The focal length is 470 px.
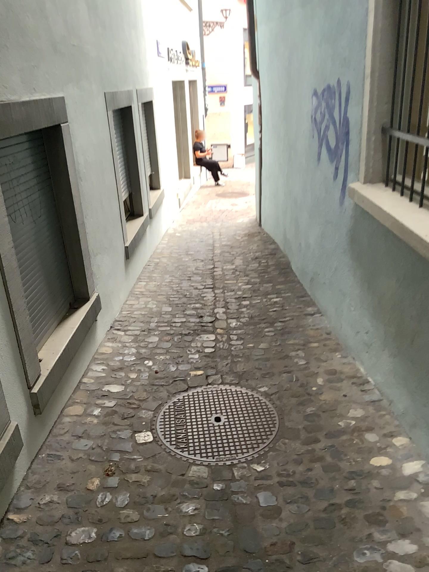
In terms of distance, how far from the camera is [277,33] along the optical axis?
496 centimetres

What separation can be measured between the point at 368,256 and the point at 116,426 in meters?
1.77

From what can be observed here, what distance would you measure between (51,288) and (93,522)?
136 centimetres

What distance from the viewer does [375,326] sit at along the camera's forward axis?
2.78 metres

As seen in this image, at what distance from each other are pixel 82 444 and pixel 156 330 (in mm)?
1379

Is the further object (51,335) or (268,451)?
(51,335)

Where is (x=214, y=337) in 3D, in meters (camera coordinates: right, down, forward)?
(0.01, 0.44, 3.61)

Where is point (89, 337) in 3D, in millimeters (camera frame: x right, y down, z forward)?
(-837, 389, 3201)

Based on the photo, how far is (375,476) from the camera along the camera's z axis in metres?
2.14

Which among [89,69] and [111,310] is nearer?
[89,69]

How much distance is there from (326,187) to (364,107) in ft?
3.22

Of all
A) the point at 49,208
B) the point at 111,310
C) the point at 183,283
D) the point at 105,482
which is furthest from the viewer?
the point at 183,283

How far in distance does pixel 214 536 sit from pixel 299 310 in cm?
229

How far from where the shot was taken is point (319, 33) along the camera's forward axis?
3.56 metres

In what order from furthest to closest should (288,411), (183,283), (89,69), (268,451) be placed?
1. (183,283)
2. (89,69)
3. (288,411)
4. (268,451)

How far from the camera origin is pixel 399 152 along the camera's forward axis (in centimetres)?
272

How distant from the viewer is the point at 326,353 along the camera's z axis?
3.24 m

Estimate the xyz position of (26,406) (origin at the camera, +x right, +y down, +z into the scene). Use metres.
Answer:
(-0.86, 0.58, 2.18)

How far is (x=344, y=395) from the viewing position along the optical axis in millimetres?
2754

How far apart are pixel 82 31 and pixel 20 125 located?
1.43 metres

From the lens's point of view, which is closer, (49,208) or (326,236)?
(49,208)

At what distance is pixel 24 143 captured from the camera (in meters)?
2.52

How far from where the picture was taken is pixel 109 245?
385 cm
